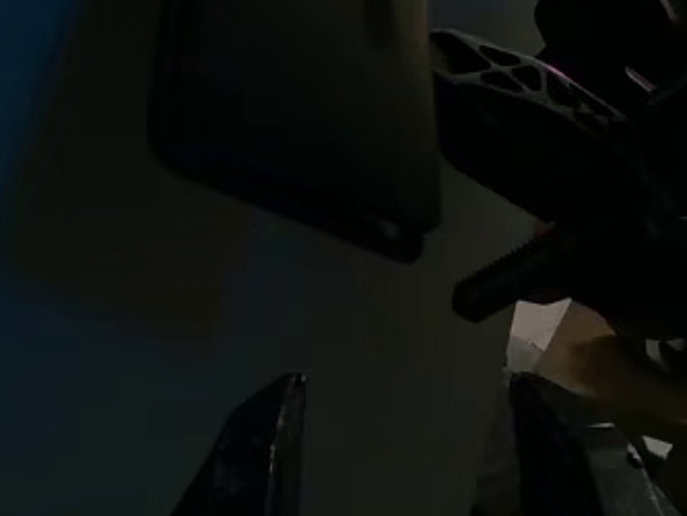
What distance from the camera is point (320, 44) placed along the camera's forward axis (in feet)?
0.60

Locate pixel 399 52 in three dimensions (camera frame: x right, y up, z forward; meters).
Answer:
(0.014, 0.047, 0.196)

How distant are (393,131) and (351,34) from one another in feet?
0.08

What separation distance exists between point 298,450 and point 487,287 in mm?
155

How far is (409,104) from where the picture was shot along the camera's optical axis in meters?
0.19

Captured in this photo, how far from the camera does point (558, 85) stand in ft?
0.73

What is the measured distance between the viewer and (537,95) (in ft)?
0.70

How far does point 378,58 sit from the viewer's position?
19.2 cm

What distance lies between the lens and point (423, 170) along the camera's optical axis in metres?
0.19

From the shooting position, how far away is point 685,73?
222 mm

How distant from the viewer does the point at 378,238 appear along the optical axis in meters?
0.19

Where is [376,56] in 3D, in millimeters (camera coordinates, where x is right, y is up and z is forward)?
(8, 45, 192)

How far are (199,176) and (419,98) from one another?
0.06m

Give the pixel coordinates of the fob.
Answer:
(293, 54)
